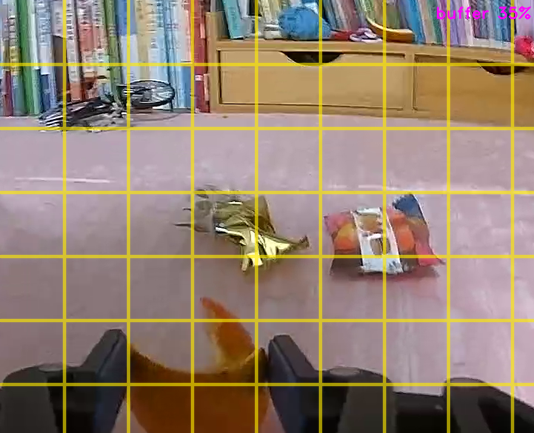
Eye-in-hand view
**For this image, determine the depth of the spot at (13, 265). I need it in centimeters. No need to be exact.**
29

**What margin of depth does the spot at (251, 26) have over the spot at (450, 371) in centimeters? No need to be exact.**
49

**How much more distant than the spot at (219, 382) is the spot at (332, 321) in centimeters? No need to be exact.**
12

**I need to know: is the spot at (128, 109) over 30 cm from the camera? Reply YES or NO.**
YES.

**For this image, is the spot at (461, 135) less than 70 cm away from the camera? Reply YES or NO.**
YES.

